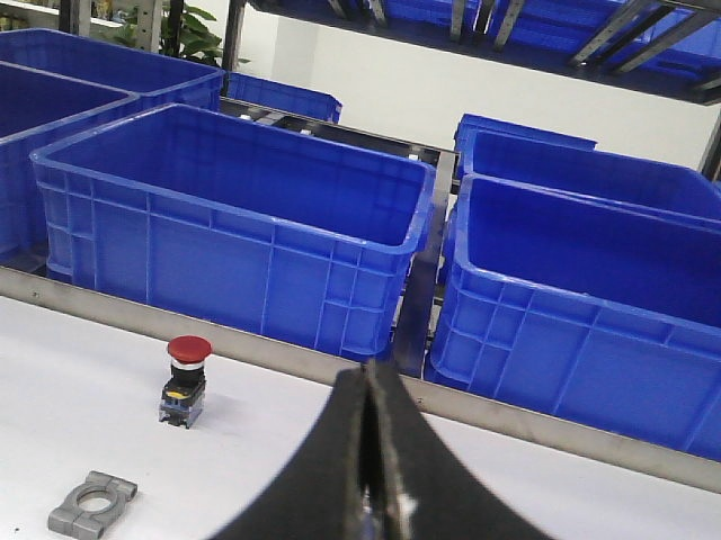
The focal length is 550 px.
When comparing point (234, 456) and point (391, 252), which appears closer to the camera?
point (234, 456)

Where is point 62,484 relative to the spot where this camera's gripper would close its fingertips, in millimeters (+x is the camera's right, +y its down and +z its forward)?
(-227, 141, 309)

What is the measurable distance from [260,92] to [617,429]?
5.927 ft

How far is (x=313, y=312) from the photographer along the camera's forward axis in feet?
1.998

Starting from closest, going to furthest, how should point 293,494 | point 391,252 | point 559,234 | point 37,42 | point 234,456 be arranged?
point 293,494
point 234,456
point 391,252
point 559,234
point 37,42

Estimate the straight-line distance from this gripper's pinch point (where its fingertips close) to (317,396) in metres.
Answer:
0.502

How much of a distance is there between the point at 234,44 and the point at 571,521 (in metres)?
2.317

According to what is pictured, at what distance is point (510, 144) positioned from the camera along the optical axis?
1.109 m

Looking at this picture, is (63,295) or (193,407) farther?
(63,295)

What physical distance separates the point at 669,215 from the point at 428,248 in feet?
1.171

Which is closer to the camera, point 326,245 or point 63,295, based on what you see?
point 326,245

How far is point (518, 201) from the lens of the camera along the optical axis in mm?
832

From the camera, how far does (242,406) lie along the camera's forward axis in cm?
56.0

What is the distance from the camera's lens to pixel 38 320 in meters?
0.633

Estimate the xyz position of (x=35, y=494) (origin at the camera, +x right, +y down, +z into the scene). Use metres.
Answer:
(-0.237, 0.175, 0.412)

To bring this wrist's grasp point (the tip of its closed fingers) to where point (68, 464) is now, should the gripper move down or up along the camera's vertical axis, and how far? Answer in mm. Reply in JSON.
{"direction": "down", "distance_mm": 133}

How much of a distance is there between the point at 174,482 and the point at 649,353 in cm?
45.4

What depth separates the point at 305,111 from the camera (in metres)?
2.067

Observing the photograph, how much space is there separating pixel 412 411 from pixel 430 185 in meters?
0.678

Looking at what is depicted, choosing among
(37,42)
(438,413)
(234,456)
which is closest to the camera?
(234,456)

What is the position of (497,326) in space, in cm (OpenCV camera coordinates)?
(14.4, 7.2, 57.2)

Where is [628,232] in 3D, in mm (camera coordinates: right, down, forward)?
(396, -36, 817)

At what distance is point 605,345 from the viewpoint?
556 millimetres

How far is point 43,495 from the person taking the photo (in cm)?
41.3

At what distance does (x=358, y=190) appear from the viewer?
33.93 inches

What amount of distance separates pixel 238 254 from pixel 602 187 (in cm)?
80.6

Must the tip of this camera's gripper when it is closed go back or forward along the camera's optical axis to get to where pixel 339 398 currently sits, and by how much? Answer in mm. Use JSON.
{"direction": "back", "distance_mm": 19}
